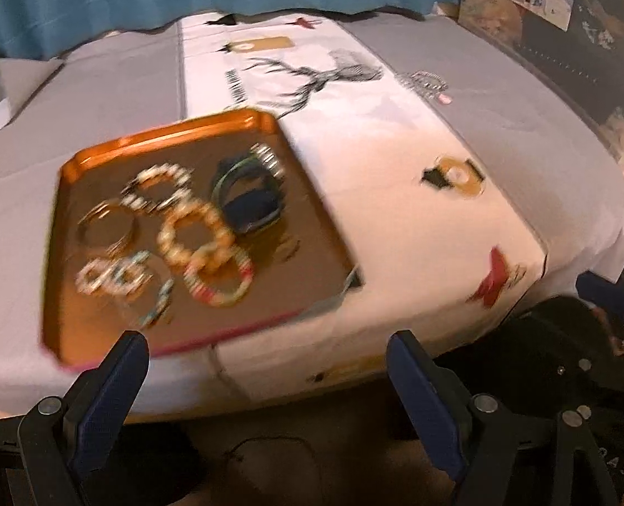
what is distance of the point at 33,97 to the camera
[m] 0.430
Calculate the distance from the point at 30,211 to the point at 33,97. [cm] 35.5
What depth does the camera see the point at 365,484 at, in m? 0.600
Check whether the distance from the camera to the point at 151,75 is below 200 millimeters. No.
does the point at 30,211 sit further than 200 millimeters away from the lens Yes.
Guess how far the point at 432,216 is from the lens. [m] 0.303
